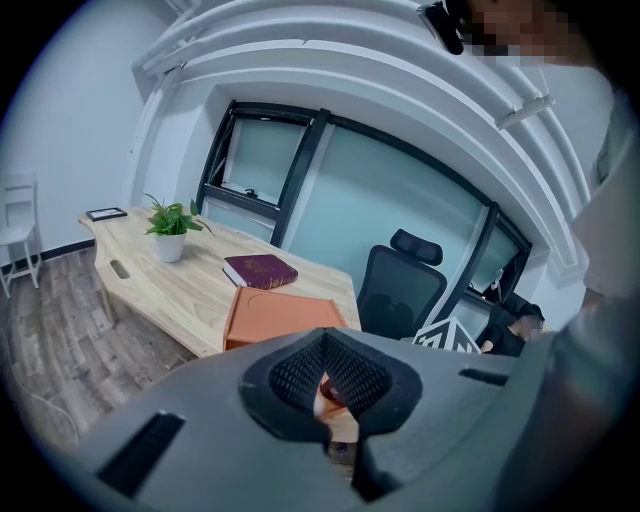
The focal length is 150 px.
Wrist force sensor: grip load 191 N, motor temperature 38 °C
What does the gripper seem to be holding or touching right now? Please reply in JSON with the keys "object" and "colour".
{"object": "box-like item", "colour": "orange-brown"}

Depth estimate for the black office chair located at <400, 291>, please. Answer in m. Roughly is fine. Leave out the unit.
0.84

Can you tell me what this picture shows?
A fisheye view from a gripper shows an office with a pale wooden table holding a potted plant, a book and an orange-brown item, with a black office chair by frosted windows and people partly in view.

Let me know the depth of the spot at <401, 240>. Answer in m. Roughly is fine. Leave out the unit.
0.91

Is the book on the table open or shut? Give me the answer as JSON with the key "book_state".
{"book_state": "shut"}

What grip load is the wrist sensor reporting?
The wrist sensor reports a grip load of 191 N.

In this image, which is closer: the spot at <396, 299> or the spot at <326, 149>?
spot at <396, 299>

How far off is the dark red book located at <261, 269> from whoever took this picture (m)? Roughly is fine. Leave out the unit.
0.49

